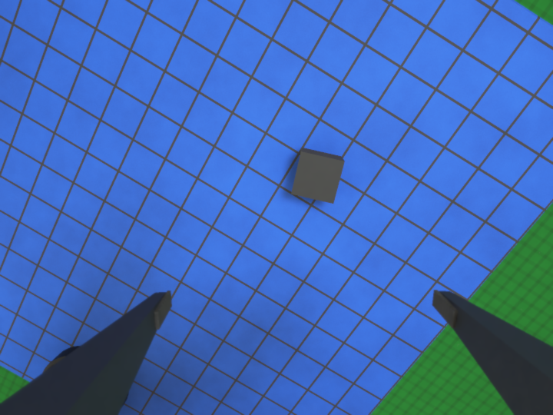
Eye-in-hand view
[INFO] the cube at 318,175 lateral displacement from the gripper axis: Right: 2.5 centimetres.
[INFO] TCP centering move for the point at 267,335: Left: 1.6 centimetres, down: 14.8 centimetres.
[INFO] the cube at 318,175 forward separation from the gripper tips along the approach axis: 16.5 centimetres.
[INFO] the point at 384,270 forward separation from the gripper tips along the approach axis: 19.4 centimetres.
